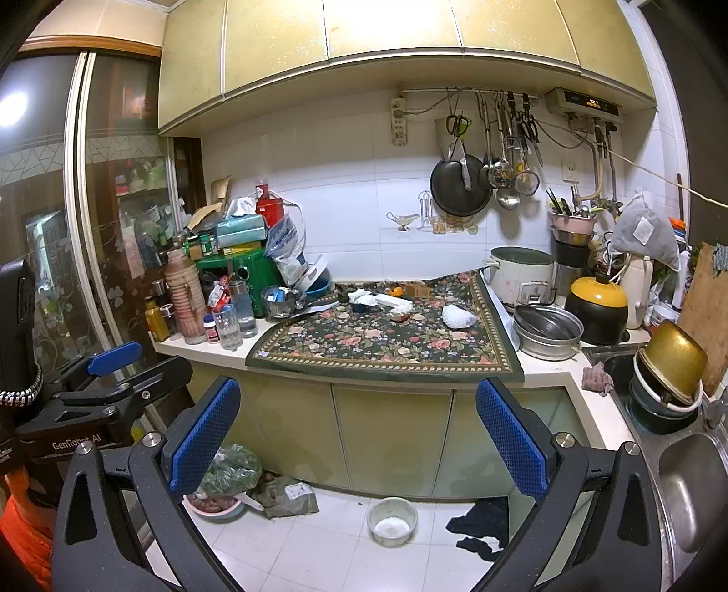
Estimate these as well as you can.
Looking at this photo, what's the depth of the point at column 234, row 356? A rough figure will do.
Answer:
Looking through the camera, the point at column 234, row 356 is about 72 cm away.
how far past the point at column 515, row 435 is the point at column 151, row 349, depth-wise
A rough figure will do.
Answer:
Relative to the point at column 515, row 435, the point at column 151, row 349 is further back by 79 cm.
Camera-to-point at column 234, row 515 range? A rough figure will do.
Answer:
Looking through the camera, the point at column 234, row 515 is about 81 cm away.
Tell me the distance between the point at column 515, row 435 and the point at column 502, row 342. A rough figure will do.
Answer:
The point at column 515, row 435 and the point at column 502, row 342 sit about 69 cm from each other.
